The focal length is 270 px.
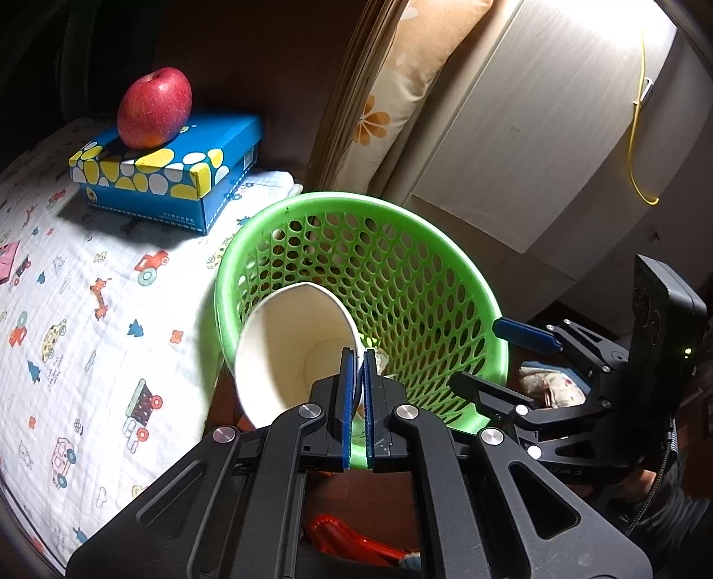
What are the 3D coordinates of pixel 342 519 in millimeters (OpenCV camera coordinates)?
(-47, 652, 565)

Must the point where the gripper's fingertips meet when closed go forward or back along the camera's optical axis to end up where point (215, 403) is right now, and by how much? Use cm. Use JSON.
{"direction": "forward", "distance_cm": 5.3}

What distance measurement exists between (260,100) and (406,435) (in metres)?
0.374

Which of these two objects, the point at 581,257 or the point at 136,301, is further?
the point at 581,257

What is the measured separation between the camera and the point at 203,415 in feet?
0.536

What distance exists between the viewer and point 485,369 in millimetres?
234

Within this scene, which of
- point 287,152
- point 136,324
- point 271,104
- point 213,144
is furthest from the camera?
point 287,152

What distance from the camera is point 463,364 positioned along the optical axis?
0.268 metres

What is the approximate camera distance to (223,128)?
0.783 feet

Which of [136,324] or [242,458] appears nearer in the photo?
[242,458]

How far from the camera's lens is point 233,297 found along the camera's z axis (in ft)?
0.592

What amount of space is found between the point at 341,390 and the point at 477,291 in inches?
9.32

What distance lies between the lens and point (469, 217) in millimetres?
618

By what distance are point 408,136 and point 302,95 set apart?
0.527 metres

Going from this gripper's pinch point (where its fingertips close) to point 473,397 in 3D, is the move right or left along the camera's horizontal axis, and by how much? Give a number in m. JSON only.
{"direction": "right", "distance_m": 0.067}

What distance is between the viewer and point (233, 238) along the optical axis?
0.203m

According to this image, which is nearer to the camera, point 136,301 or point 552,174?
point 136,301

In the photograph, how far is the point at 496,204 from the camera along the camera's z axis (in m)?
0.570

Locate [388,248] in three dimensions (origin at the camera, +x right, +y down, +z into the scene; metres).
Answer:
(0.037, -0.048, 0.337)

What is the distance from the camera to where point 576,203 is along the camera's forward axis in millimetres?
530

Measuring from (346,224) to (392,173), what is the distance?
58.3 centimetres

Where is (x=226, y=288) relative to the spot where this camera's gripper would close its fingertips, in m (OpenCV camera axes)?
(-0.092, -0.034, 0.046)

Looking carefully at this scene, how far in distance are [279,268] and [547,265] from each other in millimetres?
776

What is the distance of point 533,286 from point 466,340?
672 mm

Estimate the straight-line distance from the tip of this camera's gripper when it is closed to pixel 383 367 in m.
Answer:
0.285

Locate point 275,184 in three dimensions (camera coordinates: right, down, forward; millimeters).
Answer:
(-107, -133, 324)

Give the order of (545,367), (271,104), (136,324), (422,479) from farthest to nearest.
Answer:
(545,367) → (271,104) → (136,324) → (422,479)
